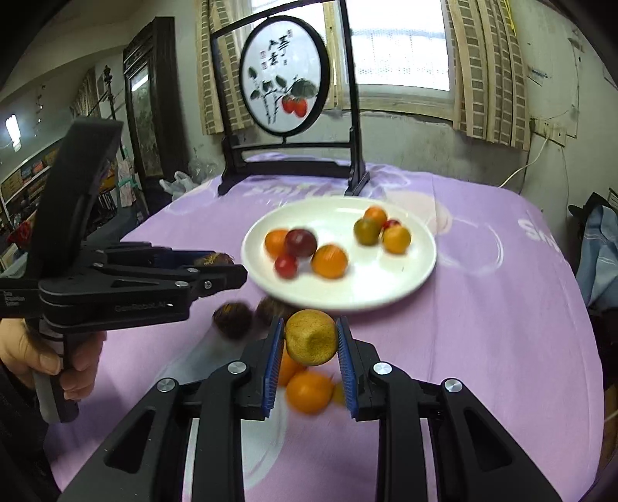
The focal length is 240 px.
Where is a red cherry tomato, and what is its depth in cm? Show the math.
Location: (286, 265)
Edges: (286, 254), (286, 278)
Apparent size = 278 − 254 = 24 px
Physical size ≈ 2.8 cm
Depth = focal length × physical size / apparent size = 240 × 2.8 / 24 = 28.0 cm
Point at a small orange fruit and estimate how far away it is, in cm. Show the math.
Location: (329, 262)
Edges: (314, 254), (346, 268)
Apparent size = √((346 − 314)² + (268 − 254)²) = 35 px
Physical size ≈ 4.1 cm
Depth = focal length × physical size / apparent size = 240 × 4.1 / 35 = 28.1 cm
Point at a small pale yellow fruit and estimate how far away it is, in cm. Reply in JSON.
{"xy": [312, 342], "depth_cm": 10.7}
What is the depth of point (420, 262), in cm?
27.6
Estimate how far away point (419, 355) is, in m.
0.201
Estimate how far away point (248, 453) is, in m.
0.146
